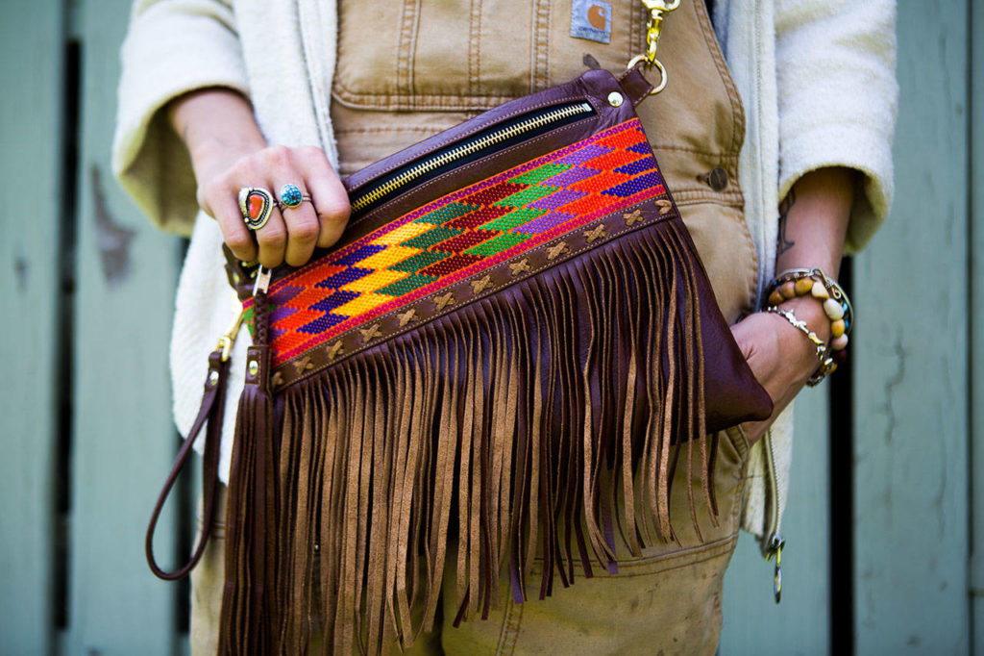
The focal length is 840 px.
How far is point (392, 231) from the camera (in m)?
0.46
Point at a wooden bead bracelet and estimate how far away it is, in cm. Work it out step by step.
Pixel: (830, 310)
Opposite edges: (793, 269), (841, 362)
Size in pixels = √((841 − 793)² + (362 − 269)²) = 105 px
Actual size ≈ 6.4 cm
Distance = focal length × actual size / size in pixels = 840 × 6.4 / 105 = 51.2 cm
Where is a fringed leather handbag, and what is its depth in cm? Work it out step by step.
Pixel: (472, 378)
Opposite edges: (235, 649), (658, 171)
Size in pixels = √((658 − 235)² + (649 − 171)²) = 638 px
Actual size ≈ 34.7 cm
Distance = focal length × actual size / size in pixels = 840 × 34.7 / 638 = 45.7 cm
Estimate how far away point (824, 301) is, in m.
0.51
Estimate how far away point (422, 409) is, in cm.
44.7
